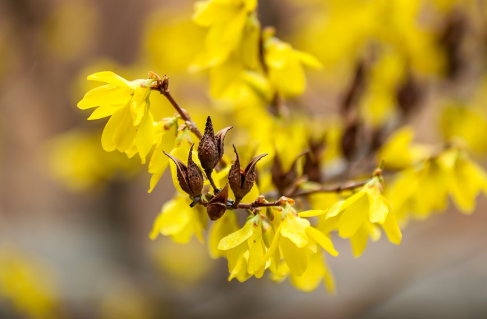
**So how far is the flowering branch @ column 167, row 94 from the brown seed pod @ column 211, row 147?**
~1.9 cm

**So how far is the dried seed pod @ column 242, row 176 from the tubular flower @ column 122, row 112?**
~3.3 cm

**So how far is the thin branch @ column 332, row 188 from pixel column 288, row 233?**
~4.0 cm

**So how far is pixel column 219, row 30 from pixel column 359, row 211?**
~6.9 cm

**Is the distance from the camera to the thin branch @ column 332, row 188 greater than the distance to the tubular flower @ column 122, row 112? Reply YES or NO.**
YES

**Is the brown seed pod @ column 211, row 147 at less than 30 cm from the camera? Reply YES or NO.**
YES

